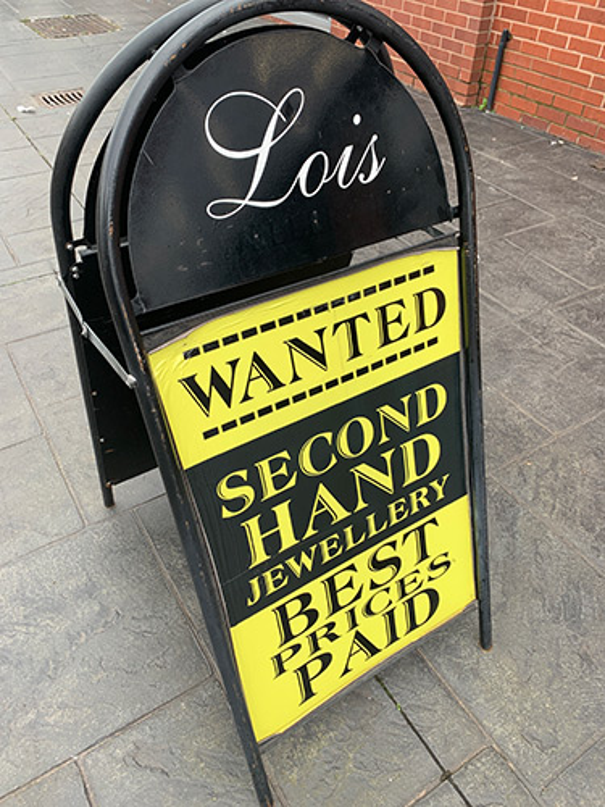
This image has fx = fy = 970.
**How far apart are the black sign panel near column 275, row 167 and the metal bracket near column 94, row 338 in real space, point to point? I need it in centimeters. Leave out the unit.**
42.1

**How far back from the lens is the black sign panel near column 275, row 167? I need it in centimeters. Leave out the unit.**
141.7

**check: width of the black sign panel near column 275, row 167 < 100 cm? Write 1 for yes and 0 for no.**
1

